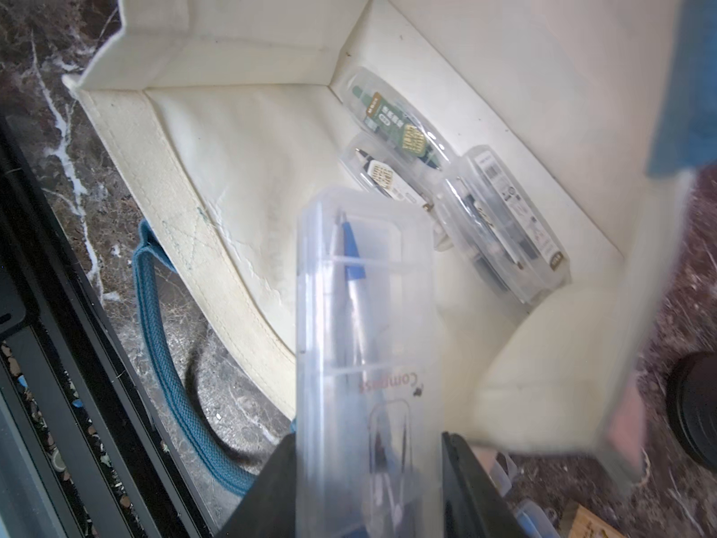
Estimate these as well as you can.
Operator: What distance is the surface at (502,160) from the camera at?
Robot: 10.1 inches
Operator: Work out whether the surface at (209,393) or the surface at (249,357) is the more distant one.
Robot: The surface at (209,393)
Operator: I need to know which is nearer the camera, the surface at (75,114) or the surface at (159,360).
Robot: The surface at (159,360)
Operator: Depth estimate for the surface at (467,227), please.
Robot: 10.8 inches
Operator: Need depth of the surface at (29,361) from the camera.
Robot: 10.8 inches
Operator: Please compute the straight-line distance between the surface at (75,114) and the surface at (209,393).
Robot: 12.1 inches
